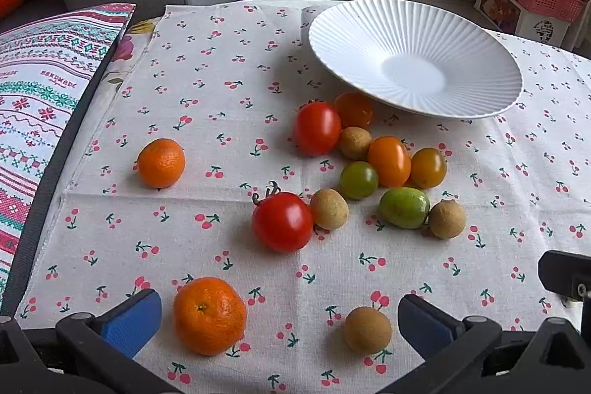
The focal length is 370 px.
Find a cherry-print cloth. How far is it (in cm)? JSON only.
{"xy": [569, 172], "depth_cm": 27.2}
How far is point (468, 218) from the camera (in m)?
0.251
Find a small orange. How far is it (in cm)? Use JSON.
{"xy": [160, 163], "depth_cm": 25.8}
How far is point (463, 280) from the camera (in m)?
0.223
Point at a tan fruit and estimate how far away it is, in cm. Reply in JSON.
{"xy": [366, 328], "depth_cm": 19.1}
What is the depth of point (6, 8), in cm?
40.0
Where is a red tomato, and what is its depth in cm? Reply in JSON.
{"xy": [316, 125], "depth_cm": 26.7}
